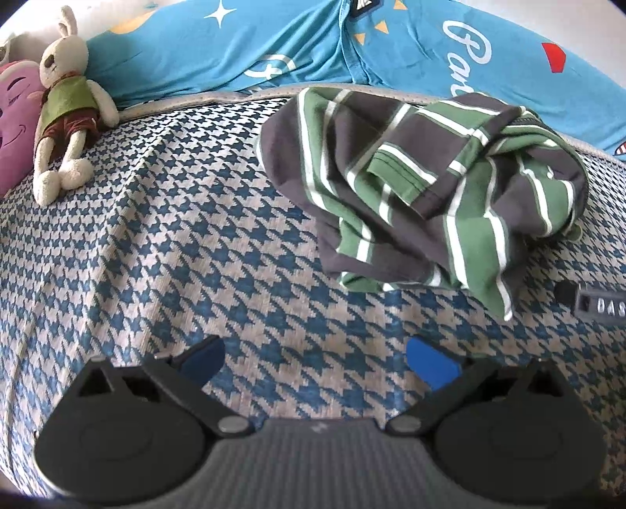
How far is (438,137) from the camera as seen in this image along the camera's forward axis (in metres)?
0.179

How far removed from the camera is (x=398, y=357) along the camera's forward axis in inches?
6.22

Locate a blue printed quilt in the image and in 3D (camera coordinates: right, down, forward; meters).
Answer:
(274, 51), at (-0.064, -0.296, 0.313)

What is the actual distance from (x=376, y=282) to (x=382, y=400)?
0.073m

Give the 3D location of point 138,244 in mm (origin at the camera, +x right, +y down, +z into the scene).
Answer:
(-151, -20, 206)

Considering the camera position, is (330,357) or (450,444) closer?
(450,444)

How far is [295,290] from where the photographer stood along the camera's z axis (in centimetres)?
18.4

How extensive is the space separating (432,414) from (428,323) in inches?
4.60

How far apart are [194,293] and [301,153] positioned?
0.125 metres

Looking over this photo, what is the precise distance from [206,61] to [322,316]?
0.391 metres

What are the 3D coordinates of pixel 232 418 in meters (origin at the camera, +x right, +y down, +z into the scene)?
(-0.021, 0.035, 0.060)

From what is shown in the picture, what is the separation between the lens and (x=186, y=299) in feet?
0.582

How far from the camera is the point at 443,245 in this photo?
0.159 meters

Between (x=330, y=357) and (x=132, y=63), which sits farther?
(x=132, y=63)

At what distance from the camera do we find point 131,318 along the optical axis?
0.551ft

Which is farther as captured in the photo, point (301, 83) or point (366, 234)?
point (301, 83)

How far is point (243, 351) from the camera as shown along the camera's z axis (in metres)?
0.160

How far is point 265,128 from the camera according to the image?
21.0 centimetres

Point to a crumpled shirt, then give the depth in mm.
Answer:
(427, 188), 174 mm

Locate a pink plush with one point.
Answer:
[12,121]

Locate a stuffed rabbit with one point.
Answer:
[65,102]

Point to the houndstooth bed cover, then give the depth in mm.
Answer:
(176, 243), 200 mm
